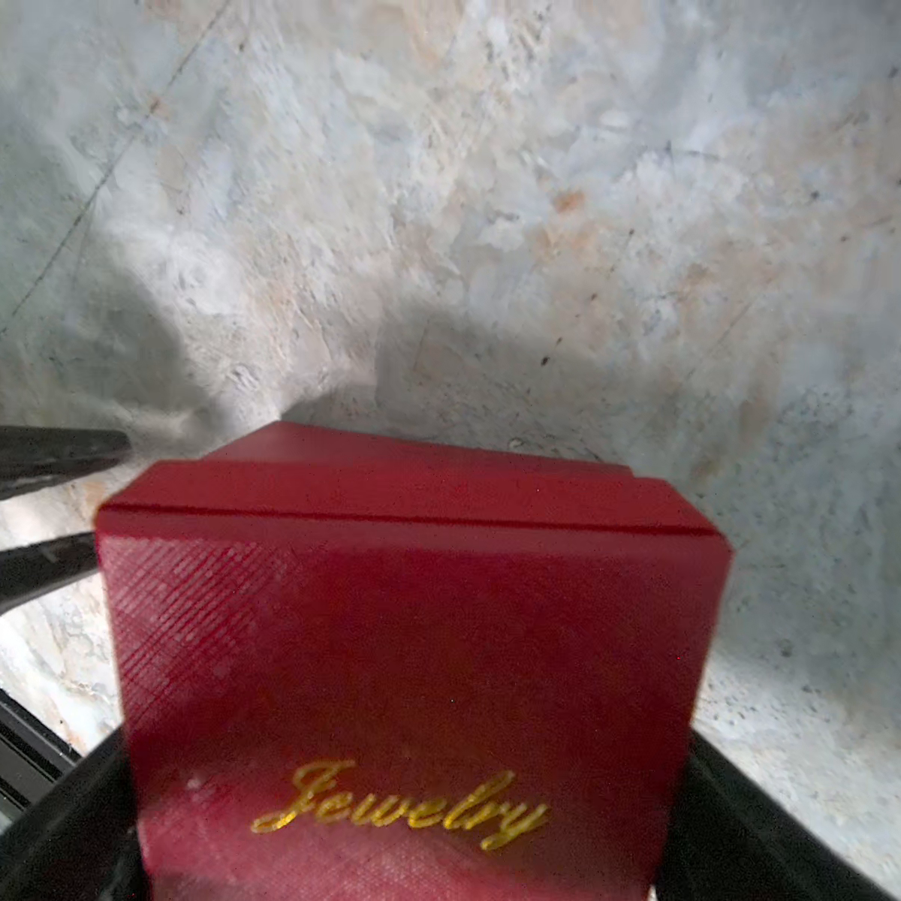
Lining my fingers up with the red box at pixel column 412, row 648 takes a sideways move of 0.3 centimeters to the right.
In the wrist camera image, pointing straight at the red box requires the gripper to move up.
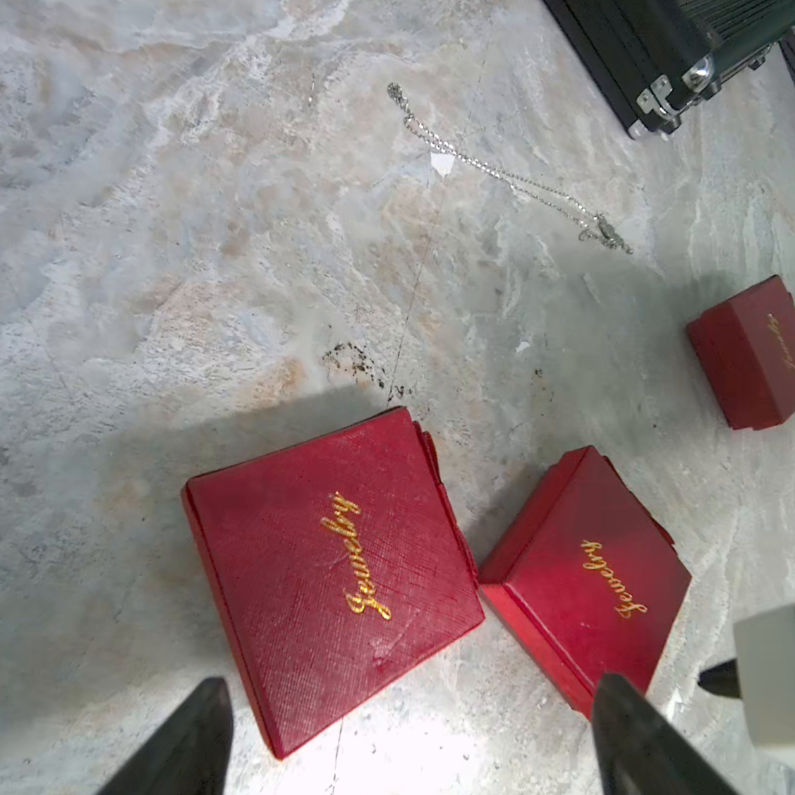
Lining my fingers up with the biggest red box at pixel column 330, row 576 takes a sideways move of 2.8 centimeters to the left.
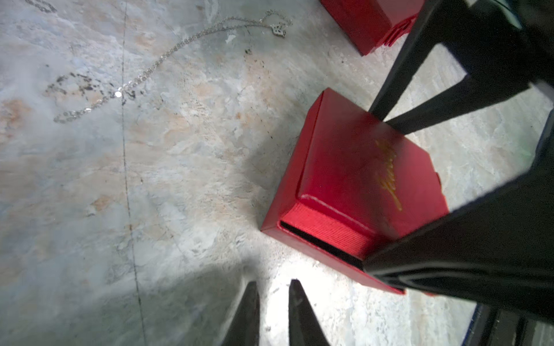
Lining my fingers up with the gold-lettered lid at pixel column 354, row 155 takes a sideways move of 4.3 centimeters to the right.
